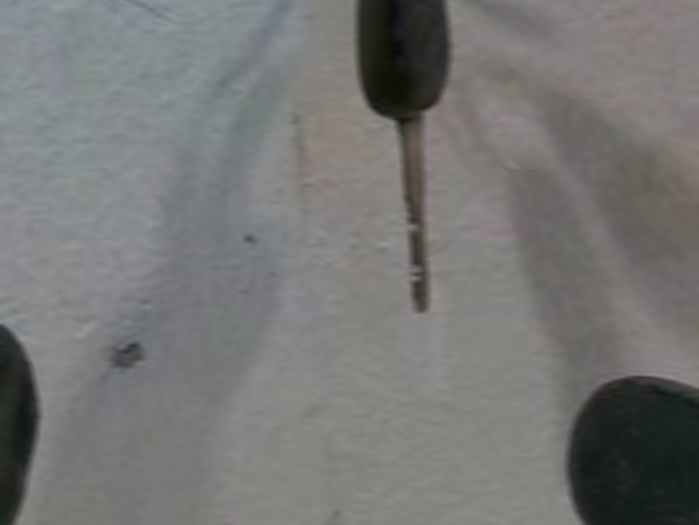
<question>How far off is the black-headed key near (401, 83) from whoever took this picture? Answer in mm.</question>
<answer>Roughly 211 mm.</answer>
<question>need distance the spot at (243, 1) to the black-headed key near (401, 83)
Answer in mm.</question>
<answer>Roughly 40 mm.</answer>
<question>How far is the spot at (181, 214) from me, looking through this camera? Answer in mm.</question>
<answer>Roughly 215 mm.</answer>
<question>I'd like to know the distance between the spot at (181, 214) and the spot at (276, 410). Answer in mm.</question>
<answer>Roughly 56 mm.</answer>
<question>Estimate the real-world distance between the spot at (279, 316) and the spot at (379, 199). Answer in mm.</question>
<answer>Roughly 38 mm.</answer>
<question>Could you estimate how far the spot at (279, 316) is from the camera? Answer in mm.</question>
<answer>Roughly 226 mm.</answer>
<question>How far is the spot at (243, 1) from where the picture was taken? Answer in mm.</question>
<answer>Roughly 207 mm.</answer>
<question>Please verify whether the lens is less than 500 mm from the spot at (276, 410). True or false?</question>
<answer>True.</answer>
